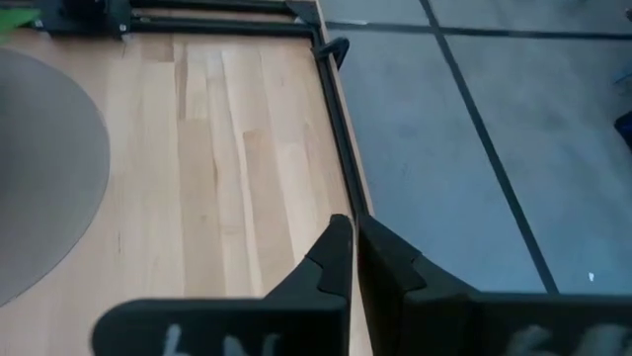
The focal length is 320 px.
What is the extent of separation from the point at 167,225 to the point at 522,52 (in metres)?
2.733

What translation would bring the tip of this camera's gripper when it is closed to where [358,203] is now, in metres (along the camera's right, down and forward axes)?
(0.057, 0.022, 0.387)

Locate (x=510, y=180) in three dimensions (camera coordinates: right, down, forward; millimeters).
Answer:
(1095, 19, 1789)

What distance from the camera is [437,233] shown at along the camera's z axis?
155.4 centimetres

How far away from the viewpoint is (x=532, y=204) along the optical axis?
175.9 centimetres

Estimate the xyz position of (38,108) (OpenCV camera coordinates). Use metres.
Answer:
(-0.382, -0.094, 0.437)

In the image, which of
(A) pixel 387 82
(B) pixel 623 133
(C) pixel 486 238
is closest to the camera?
(C) pixel 486 238

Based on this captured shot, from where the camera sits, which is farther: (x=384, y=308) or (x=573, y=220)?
(x=573, y=220)

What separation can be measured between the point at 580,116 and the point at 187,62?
2.613 m

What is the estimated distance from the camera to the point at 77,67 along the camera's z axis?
476 millimetres

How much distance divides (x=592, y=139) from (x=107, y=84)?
2696 mm

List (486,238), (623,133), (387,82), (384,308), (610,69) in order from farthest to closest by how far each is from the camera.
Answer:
1. (610,69)
2. (623,133)
3. (387,82)
4. (486,238)
5. (384,308)

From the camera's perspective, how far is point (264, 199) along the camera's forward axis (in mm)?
472

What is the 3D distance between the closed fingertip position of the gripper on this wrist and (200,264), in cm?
35.7

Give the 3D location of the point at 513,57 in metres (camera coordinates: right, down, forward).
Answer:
(1.422, -0.850, 2.270)

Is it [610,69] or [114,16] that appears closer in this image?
[114,16]

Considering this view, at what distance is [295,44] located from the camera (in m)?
0.609

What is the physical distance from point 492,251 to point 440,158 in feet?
1.756

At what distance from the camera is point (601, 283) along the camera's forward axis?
5.441ft

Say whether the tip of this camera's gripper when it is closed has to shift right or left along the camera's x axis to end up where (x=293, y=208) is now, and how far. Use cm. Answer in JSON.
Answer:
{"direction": "left", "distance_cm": 4.2}

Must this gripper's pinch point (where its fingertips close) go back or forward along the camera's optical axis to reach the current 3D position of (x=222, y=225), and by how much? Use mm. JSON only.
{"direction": "forward", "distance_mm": 332}

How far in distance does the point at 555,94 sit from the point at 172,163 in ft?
8.607

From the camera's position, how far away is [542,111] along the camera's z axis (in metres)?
2.099

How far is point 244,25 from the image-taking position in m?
0.572

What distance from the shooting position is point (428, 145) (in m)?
1.763

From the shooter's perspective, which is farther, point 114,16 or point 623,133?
point 623,133

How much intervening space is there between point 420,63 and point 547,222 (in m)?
1.176
